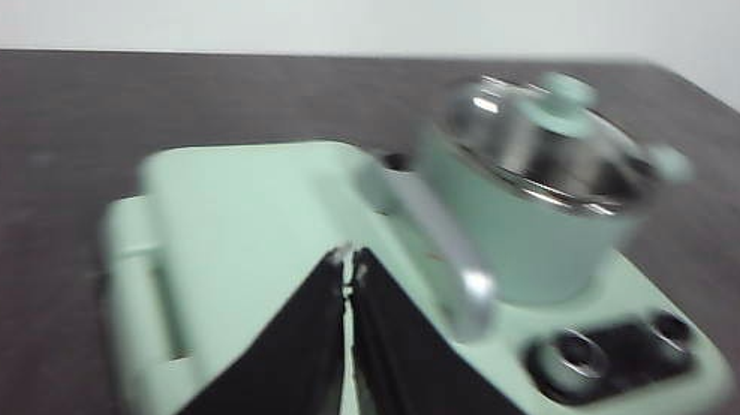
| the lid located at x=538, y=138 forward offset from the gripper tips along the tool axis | 328 millimeters |
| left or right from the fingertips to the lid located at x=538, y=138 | right |
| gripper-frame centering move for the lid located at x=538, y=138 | right 130 millimeters, down 113 millimeters |
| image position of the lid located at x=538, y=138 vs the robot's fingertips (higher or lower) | higher |
